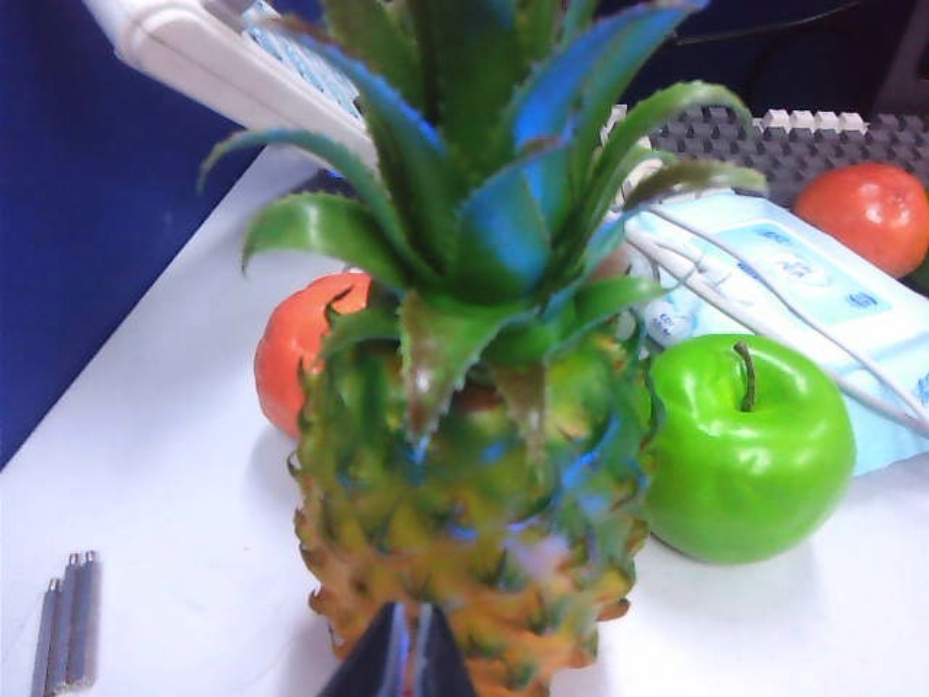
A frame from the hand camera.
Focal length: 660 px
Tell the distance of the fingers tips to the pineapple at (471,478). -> 3.8 centimetres
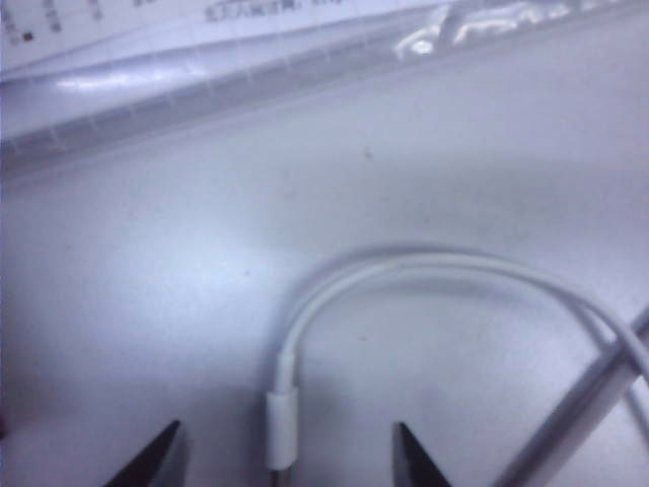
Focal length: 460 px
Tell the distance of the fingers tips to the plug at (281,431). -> 2.6 centimetres
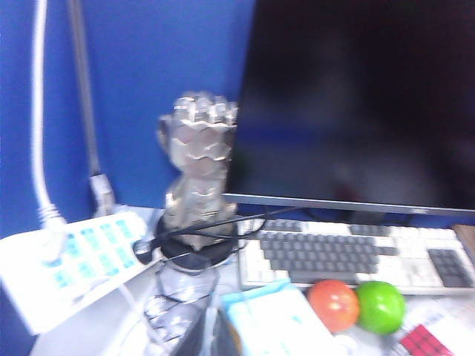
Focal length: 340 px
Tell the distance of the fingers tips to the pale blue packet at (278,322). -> 42.9 centimetres
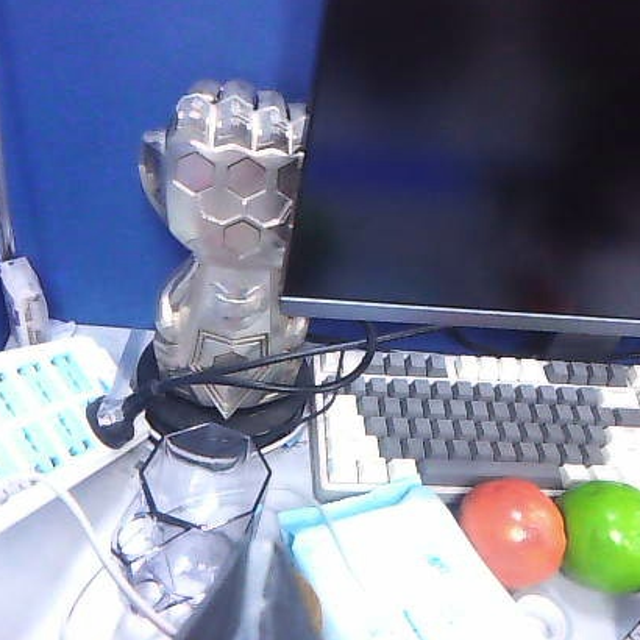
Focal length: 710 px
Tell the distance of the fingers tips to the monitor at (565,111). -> 36.0 centimetres
